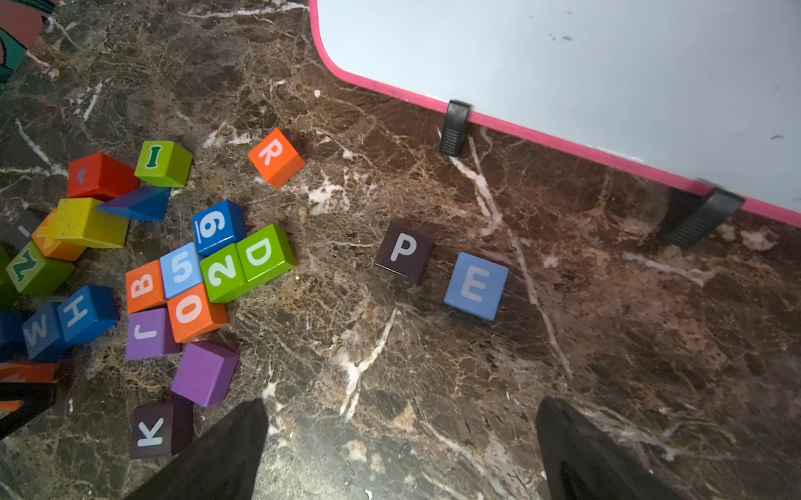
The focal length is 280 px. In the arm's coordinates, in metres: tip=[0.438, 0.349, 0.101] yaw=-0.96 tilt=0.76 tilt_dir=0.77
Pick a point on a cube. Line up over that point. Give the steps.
Cube: at (165, 160)
Going straight down, the gripper lands at: (418, 385)
Error right in the picture ≈ -0.191 m
Error up in the picture ≈ 0.149 m
Picture right, in the arm's axes = (cos(yaw), sin(yaw)) = (cos(-0.96), sin(-0.96)) = (0.574, -0.819)
Picture up, in the arm's axes = (-sin(yaw), cos(yaw)) = (0.819, 0.574)
Move = error right × picture right + error up × picture up = -0.191 × (0.574, -0.819) + 0.149 × (0.819, 0.574) = (0.012, 0.242) m
Goal = tip + move = (0.438, 0.349) + (0.012, 0.242) = (0.450, 0.591) m
Distance to move = √(0.012² + 0.242²) = 0.242 m
Lined up before the move (within 0.02 m)? 0.242 ≥ 0.02, so no
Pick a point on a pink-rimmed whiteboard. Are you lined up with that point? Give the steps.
Pink-rimmed whiteboard: at (660, 87)
Going straight down, the gripper lands at: (418, 385)
Error right in the picture ≈ 0.122 m
Error up in the picture ≈ 0.132 m
Picture right, in the arm's axes = (cos(yaw), sin(yaw)) = (cos(-0.96), sin(-0.96)) = (0.574, -0.819)
Picture up, in the arm's axes = (-sin(yaw), cos(yaw)) = (0.819, 0.574)
Move = error right × picture right + error up × picture up = 0.122 × (0.574, -0.819) + 0.132 × (0.819, 0.574) = (0.178, -0.024) m
Goal = tip + move = (0.438, 0.349) + (0.178, -0.024) = (0.616, 0.325) m
Distance to move = √(0.178² + (-0.024)²) = 0.180 m
Lined up (within 0.02 m)? 0.180 ≥ 0.02, so no
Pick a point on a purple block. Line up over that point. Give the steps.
Purple block: at (151, 342)
Going straight down, the gripper lands at: (418, 385)
Error right in the picture ≈ -0.181 m
Error up in the picture ≈ 0.023 m
Picture right, in the arm's axes = (cos(yaw), sin(yaw)) = (cos(-0.96), sin(-0.96)) = (0.574, -0.819)
Picture up, in the arm's axes = (-sin(yaw), cos(yaw)) = (0.819, 0.574)
Move = error right × picture right + error up × picture up = -0.181 × (0.574, -0.819) + 0.023 × (0.819, 0.574) = (-0.085, 0.161) m
Goal = tip + move = (0.438, 0.349) + (-0.085, 0.161) = (0.353, 0.510) m
Distance to move = √((-0.085)² + 0.161²) = 0.182 m
Lined up before the move (within 0.02 m)? 0.182 ≥ 0.02, so no
